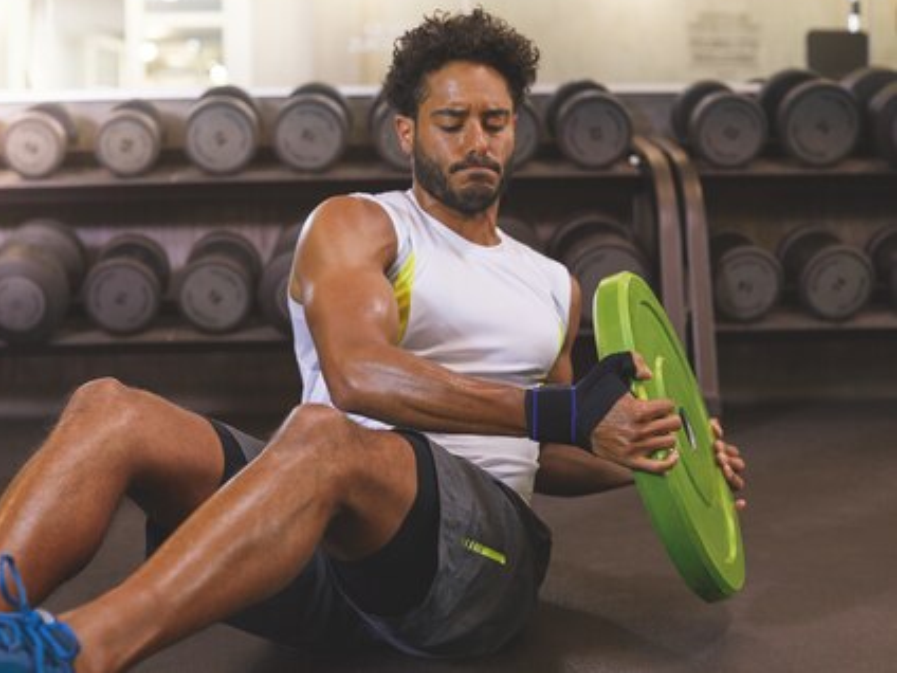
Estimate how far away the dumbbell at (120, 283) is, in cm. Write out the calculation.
Endpoints: (125, 232), (125, 334)
Real size ≈ 34.7 cm
Size in the image = 334 - 232 = 102 px
Focal length ≈ 1290 px
Distance = focal length × real size / size in the image = 1290 × 34.7 / 102 = 438.9 cm
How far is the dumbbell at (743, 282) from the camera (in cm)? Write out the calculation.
Endpoints: (738, 233), (738, 323)
Real size ≈ 30.8 cm
Size in the image = 323 - 233 = 90 px
Distance = focal length × real size / size in the image = 1290 × 30.8 / 90 = 441.5 cm
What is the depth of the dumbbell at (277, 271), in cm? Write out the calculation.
Endpoints: (296, 222), (283, 333)
Real size ≈ 37.5 cm
Size in the image = √((296 - 283)² + (333 - 222)²) = 112 px
Distance = focal length × real size / size in the image = 1290 × 37.5 / 112 = 431.9 cm
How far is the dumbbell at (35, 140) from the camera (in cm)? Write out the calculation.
Endpoints: (39, 104), (39, 178)
Real size ≈ 25.8 cm
Size in the image = 178 - 104 = 74 px
Distance = focal length × real size / size in the image = 1290 × 25.8 / 74 = 449.8 cm
